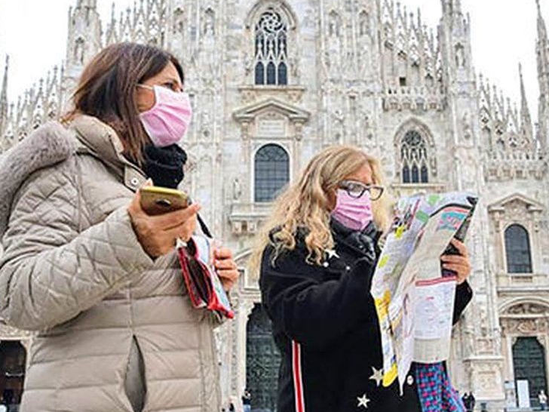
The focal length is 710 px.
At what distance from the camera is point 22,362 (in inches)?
1020

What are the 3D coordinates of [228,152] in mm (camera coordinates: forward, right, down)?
(27708, -1797, -2118)

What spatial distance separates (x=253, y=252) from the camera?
119 inches

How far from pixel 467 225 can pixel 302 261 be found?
619mm

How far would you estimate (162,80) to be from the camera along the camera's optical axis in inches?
93.3

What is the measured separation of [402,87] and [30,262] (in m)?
28.4

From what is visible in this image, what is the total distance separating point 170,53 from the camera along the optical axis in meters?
2.57

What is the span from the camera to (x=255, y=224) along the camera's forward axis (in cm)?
2636

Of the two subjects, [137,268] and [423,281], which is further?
[423,281]

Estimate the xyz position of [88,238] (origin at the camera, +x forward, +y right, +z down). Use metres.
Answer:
(1.80, -0.48, 0.08)

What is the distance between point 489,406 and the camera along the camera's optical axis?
24707mm

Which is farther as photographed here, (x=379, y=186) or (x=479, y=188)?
(x=479, y=188)

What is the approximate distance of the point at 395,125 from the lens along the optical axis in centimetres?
2851

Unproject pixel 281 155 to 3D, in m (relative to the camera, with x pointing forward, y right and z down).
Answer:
(28.14, 0.28, -2.02)

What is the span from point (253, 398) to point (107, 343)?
24.3 meters

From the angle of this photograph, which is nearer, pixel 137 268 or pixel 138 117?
pixel 137 268

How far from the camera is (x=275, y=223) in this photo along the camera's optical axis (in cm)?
294

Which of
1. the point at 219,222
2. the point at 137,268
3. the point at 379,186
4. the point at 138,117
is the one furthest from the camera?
the point at 219,222

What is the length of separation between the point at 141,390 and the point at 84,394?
6.8 inches

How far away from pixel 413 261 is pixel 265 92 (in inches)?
1042

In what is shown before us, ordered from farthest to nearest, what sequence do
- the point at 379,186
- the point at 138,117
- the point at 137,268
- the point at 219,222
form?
the point at 219,222 → the point at 379,186 → the point at 138,117 → the point at 137,268

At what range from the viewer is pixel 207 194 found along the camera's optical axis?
26360 mm

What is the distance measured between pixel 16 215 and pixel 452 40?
28.7m
